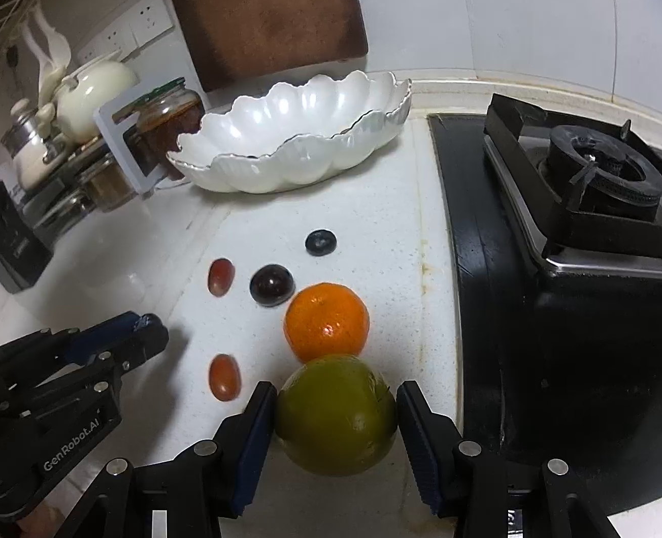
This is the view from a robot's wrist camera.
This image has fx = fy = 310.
1. Between pixel 481,463 and pixel 539,399, how much farther out is the latter, in millimetres? Return JSON.
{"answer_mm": 55}
2. What distance is there between pixel 234,325 and pixel 539,399, in millimetres? Return JSON.
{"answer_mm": 187}
3. What's the distance to pixel 492,324 from the camera position, in millimetres? Return JSON.
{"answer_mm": 154}
4. Pixel 98,226 vs pixel 325,321: is the first one nearer the camera? Return JSON.
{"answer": false}
